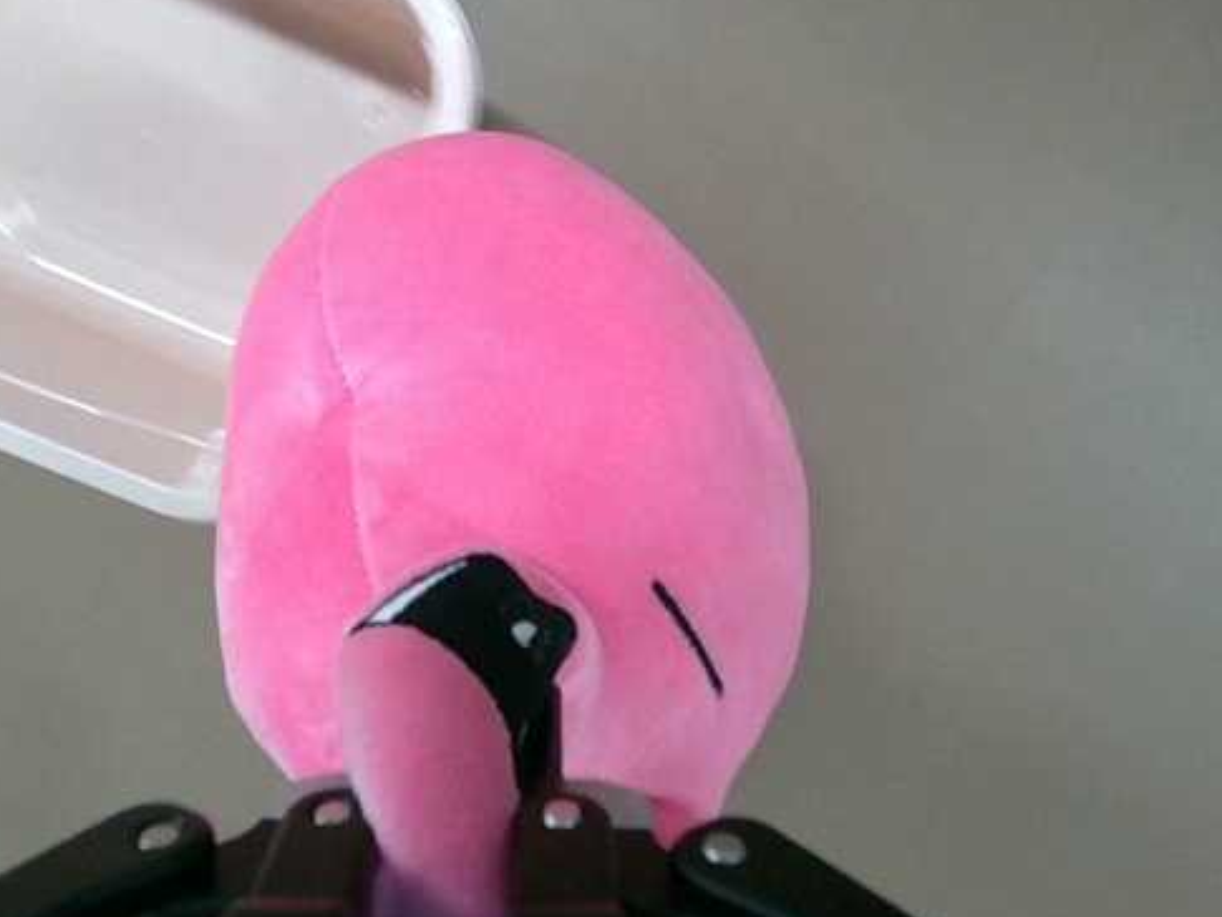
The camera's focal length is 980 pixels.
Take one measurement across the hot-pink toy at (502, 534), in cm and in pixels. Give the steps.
Actual size ≈ 12.9 cm
Endpoints: (227, 680), (775, 391)
Apparent size = √((775 − 227)² + (680 − 391)²) = 620 px
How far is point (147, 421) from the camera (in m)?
0.453
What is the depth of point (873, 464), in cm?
52.4
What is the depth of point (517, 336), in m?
0.196
